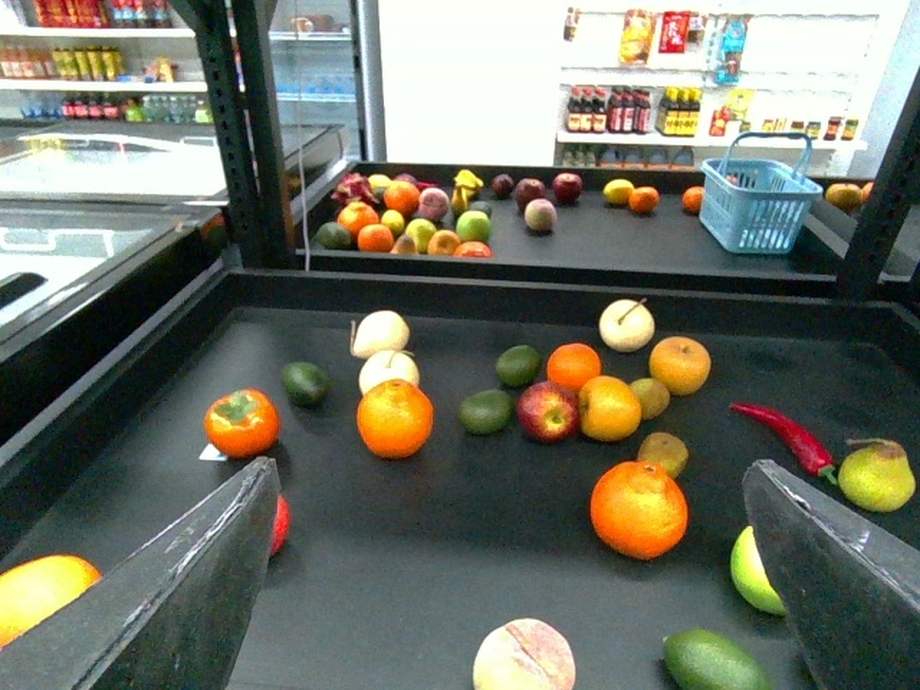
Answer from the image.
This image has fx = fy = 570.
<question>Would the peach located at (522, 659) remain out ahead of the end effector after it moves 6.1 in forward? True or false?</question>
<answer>True.</answer>
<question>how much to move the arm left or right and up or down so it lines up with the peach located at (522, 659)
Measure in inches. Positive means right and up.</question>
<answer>[1.6, -14.8]</answer>
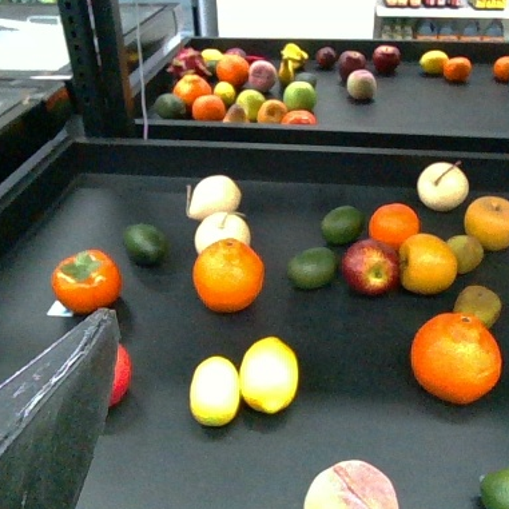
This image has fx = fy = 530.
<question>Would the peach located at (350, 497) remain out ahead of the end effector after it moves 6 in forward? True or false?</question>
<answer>True.</answer>
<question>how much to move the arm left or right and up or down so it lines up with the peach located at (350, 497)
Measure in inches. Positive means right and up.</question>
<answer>[1.8, -14.9]</answer>
